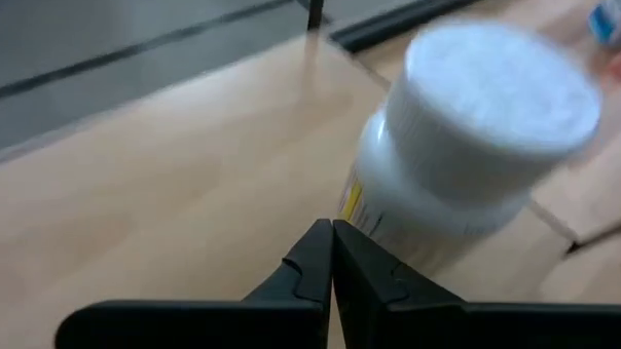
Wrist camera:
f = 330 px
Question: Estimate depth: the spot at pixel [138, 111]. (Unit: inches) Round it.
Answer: 7

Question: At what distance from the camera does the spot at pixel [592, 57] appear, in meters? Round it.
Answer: 0.33

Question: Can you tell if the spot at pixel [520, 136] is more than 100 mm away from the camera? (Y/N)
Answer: N

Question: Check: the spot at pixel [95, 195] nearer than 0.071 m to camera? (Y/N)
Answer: N

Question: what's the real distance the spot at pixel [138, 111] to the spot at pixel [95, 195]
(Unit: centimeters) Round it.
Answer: 5

